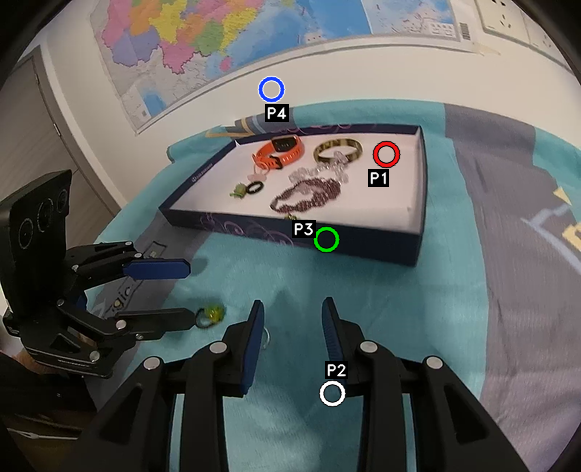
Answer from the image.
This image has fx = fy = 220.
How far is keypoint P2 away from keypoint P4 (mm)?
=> 445
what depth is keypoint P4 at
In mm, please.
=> 331
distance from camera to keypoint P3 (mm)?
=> 153
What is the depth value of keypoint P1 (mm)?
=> 229
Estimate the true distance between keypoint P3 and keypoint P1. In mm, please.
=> 157
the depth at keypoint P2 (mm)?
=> 100
